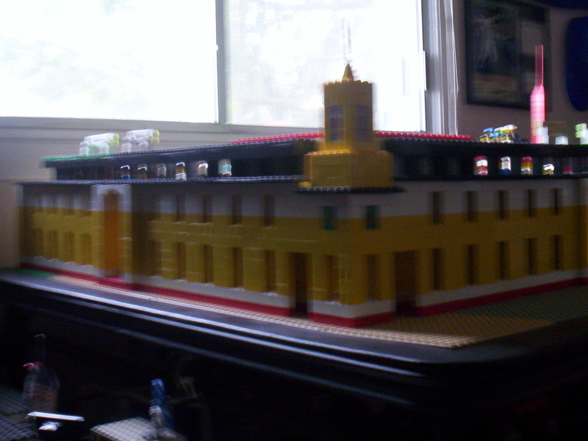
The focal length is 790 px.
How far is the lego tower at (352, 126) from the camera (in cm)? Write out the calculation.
Opposite edges: (348, 64), (348, 187)
True size: about 10.3 cm
Size in the image = 187 - 64 = 123 px
Depth = focal length * true size / size in the image = 790 * 10.3 / 123 = 66.2 cm
